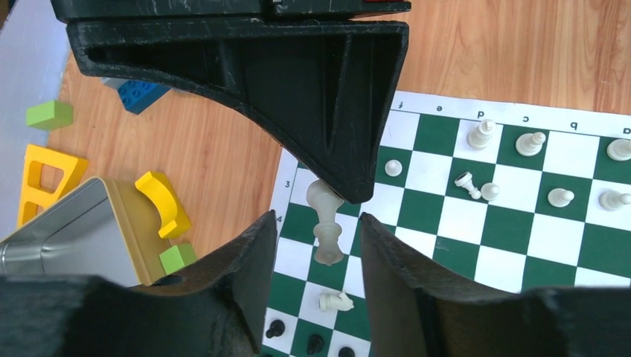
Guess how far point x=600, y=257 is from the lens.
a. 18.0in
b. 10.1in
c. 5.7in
b

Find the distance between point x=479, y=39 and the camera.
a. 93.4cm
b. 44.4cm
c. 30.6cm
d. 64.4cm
c

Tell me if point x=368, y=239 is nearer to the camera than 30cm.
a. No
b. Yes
b

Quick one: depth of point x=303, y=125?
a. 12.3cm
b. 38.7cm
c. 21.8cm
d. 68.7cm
a

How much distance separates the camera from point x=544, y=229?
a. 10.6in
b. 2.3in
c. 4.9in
a

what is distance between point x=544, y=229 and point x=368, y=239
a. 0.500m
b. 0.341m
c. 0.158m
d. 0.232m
d

